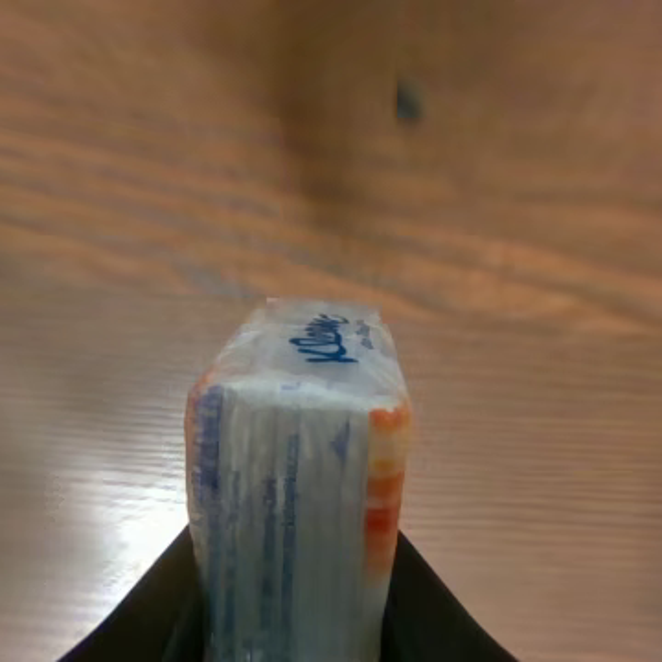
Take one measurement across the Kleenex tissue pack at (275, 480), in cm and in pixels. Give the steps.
Actual size ≈ 2.5 cm
Edge pixels: (186, 480), (403, 480)
Size in pixels = 403 - 186 = 217 px
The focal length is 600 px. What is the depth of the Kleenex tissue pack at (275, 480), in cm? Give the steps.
Depth = focal length * actual size / size in pixels = 600 * 2.5 / 217 = 6.9 cm
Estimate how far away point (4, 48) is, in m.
0.222
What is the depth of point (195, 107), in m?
0.229
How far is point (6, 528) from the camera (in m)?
0.252
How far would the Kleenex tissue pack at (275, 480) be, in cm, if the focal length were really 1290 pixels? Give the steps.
Depth = focal length * actual size / size in pixels = 1290 * 2.5 / 217 = 14.9 cm
